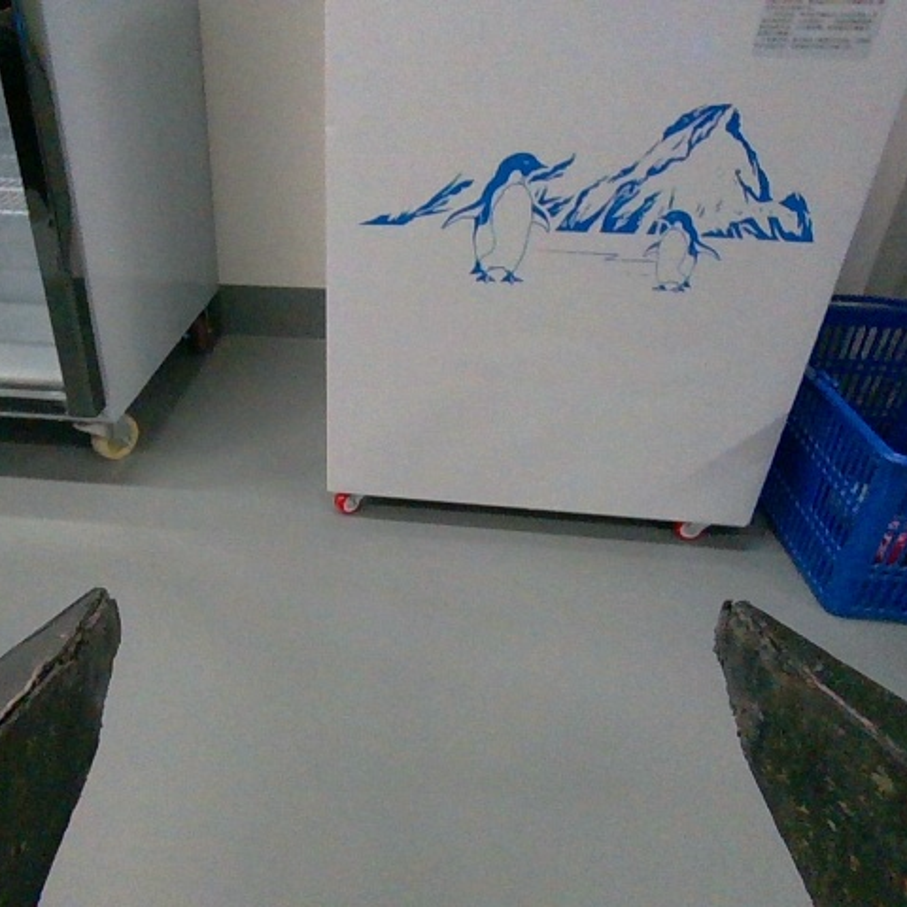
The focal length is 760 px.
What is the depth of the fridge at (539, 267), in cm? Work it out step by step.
True size ≈ 49.3 cm
Opposite edges: (327, 267), (839, 267)
Size in pixels = 839 - 327 = 512 px
Distance from the camera = focal length × true size / size in pixels = 760 × 49.3 / 512 = 73.2 cm
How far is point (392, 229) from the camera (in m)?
0.76
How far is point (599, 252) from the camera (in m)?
0.74
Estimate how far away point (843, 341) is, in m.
0.98
